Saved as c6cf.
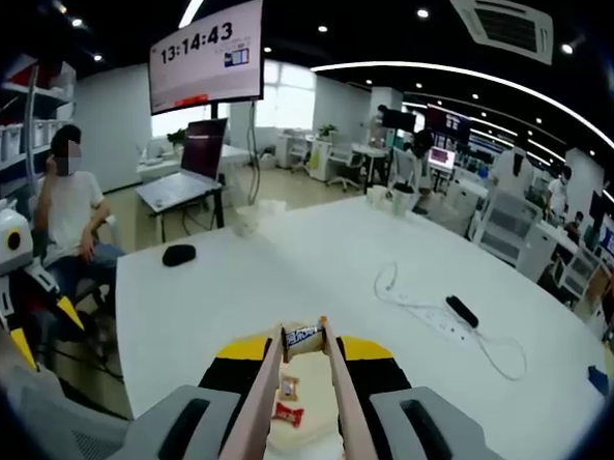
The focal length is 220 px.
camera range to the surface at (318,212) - 867 millimeters
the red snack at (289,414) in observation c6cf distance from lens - 220 millimeters
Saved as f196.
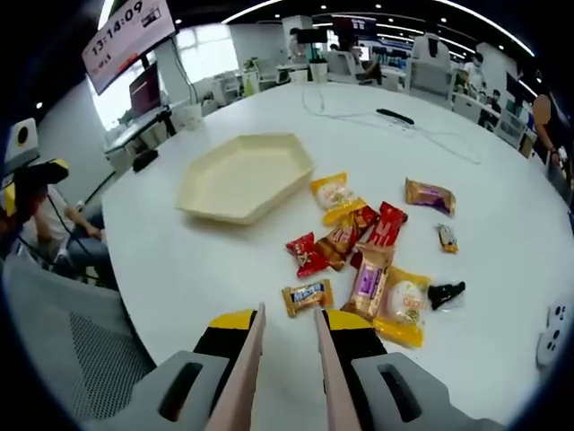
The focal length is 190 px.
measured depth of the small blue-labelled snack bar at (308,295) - 156 millimeters
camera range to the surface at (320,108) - 488 millimeters
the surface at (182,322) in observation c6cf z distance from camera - 348 millimeters
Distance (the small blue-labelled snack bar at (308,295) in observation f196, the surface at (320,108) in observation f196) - 529 millimeters
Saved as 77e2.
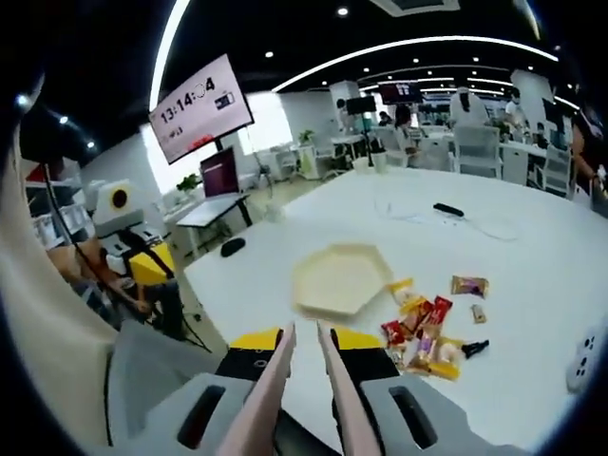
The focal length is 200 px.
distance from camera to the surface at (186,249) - 2847 millimeters
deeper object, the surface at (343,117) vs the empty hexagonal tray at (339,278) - the surface at (343,117)
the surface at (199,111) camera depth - 665 millimeters
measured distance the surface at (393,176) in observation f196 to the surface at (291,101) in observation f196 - 516 millimeters
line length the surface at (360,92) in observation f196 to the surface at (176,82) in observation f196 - 4388 millimeters
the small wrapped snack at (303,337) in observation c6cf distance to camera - 114 millimeters
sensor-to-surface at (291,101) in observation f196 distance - 583 millimeters
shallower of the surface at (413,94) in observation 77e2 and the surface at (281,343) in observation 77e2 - the surface at (281,343) in observation 77e2
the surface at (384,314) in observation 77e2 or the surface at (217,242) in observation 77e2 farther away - the surface at (217,242) in observation 77e2
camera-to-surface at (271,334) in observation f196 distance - 143 millimeters
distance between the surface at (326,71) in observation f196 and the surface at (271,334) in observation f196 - 1016 millimeters
